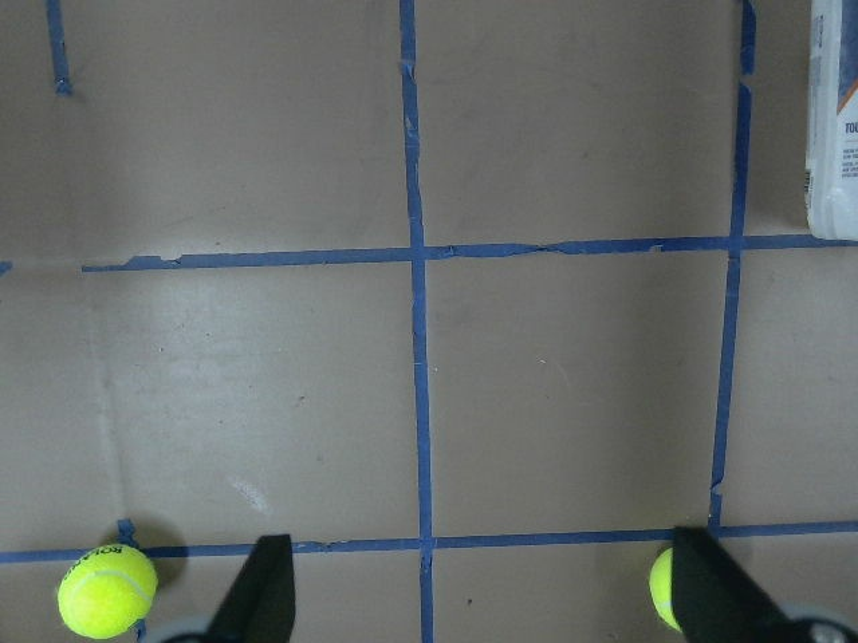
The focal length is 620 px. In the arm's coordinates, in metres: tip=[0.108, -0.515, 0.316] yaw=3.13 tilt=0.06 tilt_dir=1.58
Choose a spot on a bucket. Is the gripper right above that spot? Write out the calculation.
Bucket: at (834, 119)
Spot straight below the gripper: (448, 335)
Gap right in the picture ~ 0.249 m
Gap up in the picture ~ 0.147 m
Picture right, in the arm's axes = (cos(yaw), sin(yaw)) = (cos(3.13), sin(3.13)) = (-1.000, 0.012)
Picture up, in the arm's axes = (-sin(yaw), cos(yaw)) = (-0.012, -1.000)
Move = gap right * picture right + gap up * picture up = 0.249 * (-1.000, 0.012) + 0.147 * (-0.012, -1.000) = (-0.251, -0.144) m
Goal = tip + move = (0.108, -0.515) + (-0.251, -0.144) = (-0.143, -0.659) m
Distance to move = sqrt((-0.251)**2 + (-0.144)**2) = 0.289 m
Lined up (within 0.02 m)? 0.289 >= 0.02, so no
